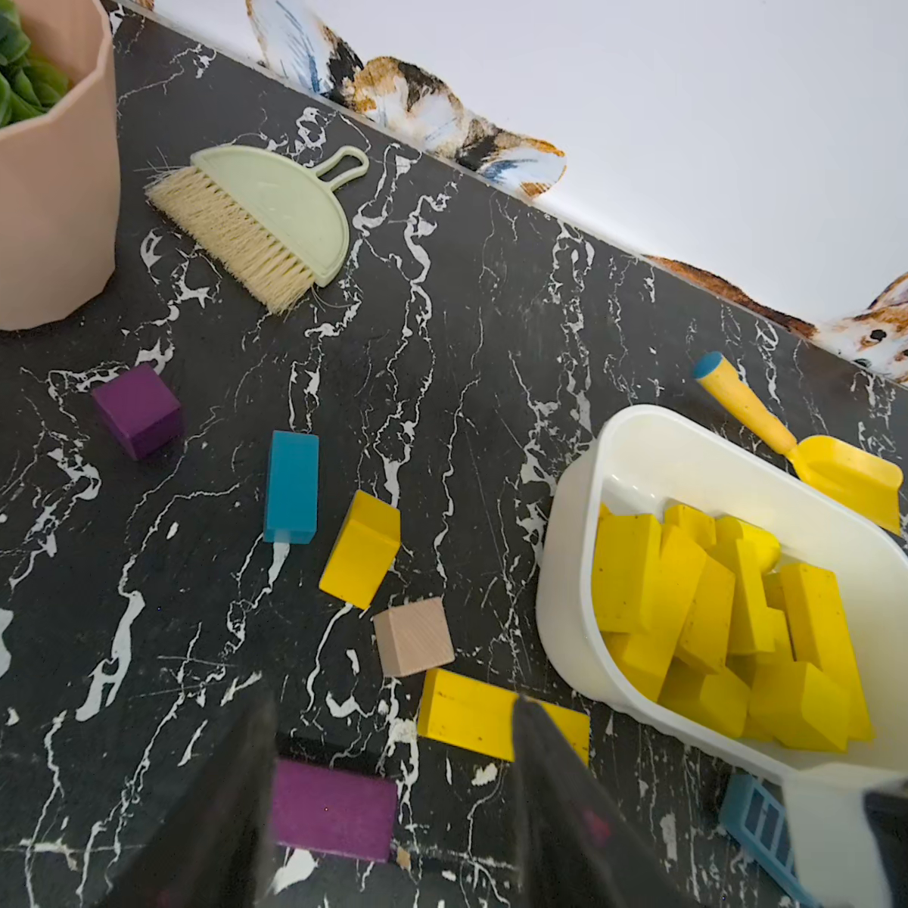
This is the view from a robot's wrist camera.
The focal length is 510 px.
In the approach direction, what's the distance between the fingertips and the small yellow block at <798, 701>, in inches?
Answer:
4.6 inches
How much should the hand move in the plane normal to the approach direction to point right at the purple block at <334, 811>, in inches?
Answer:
left: 1.1 inches, down: 5.7 inches
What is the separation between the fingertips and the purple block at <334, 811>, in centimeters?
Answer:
16.1 centimeters
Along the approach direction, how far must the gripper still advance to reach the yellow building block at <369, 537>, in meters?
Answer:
0.148 meters
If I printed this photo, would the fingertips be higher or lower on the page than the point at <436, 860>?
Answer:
higher
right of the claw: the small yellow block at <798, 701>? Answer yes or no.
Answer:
yes
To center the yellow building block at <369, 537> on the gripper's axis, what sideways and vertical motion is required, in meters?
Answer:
left: 0.014 meters, down: 0.069 meters
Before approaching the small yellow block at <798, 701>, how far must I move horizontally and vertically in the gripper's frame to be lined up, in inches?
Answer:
right: 8.2 inches, down: 5.7 inches
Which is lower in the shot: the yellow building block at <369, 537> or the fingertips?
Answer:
the fingertips
